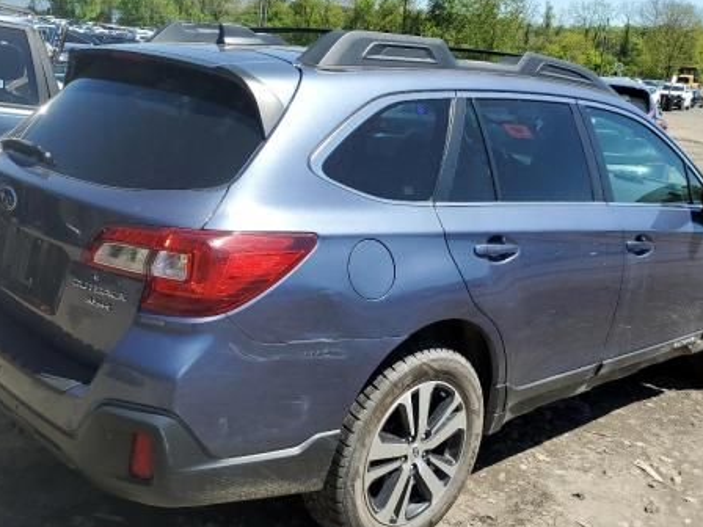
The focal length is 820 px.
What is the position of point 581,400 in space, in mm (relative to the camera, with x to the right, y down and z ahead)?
(1355, 810, 4866)

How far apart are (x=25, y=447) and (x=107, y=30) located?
85.6 feet

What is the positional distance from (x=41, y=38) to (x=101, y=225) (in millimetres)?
3696

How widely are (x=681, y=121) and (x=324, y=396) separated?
135ft

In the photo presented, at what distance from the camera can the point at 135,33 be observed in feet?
88.0

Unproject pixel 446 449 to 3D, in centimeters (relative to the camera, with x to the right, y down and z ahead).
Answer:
(37, 72, 321)

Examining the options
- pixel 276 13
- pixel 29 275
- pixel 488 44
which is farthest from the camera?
pixel 276 13

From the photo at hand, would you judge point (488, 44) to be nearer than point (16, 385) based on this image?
No

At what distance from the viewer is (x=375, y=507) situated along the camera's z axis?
2957mm

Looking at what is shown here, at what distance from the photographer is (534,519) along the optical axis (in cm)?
347

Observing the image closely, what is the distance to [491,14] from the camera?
52.5 metres

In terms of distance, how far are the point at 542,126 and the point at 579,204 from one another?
385 mm

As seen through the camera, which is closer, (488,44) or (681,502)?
(681,502)

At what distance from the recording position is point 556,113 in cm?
370

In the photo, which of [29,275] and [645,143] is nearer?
[29,275]

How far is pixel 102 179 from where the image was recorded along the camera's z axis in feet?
8.76

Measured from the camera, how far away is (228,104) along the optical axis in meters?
2.66

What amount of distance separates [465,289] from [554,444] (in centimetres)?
162

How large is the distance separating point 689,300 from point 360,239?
101 inches

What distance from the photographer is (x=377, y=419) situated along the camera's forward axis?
2.81 metres

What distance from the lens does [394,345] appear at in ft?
9.10

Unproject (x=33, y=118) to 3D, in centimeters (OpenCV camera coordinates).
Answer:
(-128, -58, 330)

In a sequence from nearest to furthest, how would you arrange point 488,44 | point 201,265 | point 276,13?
point 201,265
point 488,44
point 276,13
